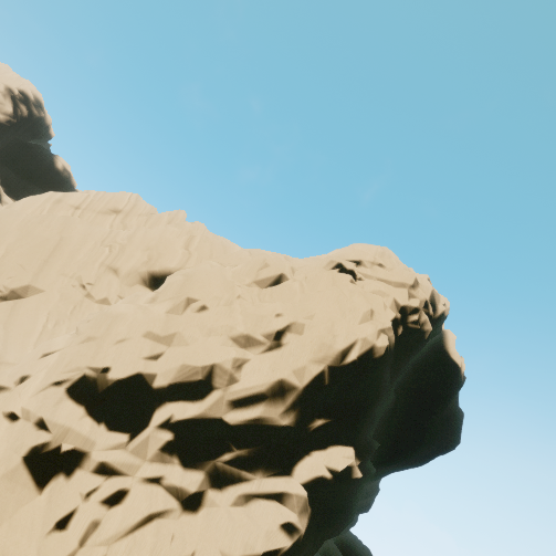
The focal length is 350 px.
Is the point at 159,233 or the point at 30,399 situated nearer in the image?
the point at 30,399

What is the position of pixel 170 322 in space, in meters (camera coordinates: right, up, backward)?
(-4.11, -1.69, -13.23)

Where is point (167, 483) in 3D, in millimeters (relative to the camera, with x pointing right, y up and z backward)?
(-3552, -6578, -11137)

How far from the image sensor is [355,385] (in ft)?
42.8

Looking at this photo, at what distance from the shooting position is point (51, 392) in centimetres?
1131

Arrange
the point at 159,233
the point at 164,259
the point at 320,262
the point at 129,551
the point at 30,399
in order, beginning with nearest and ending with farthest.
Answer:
the point at 129,551, the point at 30,399, the point at 320,262, the point at 164,259, the point at 159,233

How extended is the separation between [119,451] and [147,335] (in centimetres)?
384

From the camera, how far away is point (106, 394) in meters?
11.7

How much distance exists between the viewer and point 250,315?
1353 cm

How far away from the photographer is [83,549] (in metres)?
9.87

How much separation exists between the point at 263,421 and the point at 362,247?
11483 mm

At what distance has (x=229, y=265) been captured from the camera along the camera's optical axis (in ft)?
59.9

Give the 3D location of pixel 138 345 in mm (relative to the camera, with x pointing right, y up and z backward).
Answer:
(-5003, -2422, -12347)

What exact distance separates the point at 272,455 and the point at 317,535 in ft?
11.0

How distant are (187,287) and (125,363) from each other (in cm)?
395

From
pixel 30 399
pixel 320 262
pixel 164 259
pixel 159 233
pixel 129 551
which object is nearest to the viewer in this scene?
pixel 129 551

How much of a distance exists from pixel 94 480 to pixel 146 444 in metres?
1.76

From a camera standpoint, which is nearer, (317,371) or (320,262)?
(317,371)

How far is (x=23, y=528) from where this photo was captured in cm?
927

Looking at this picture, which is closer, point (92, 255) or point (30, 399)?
point (30, 399)

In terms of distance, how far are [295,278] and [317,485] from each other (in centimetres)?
835

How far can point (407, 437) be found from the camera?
58.6 ft

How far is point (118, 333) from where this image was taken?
1253 centimetres
